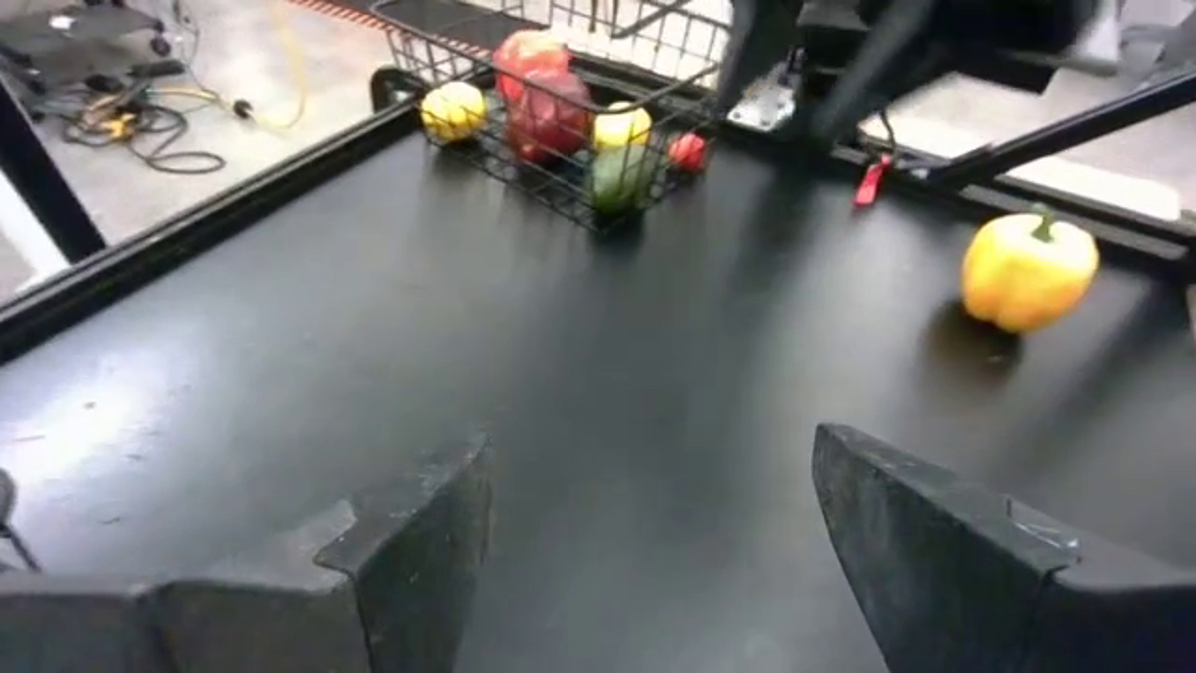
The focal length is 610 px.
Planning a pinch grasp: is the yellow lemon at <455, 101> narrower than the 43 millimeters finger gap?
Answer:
No.
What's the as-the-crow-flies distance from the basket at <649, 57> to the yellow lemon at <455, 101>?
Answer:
Best guess: 294 millimeters.
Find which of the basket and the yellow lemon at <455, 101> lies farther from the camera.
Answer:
My answer is the basket.
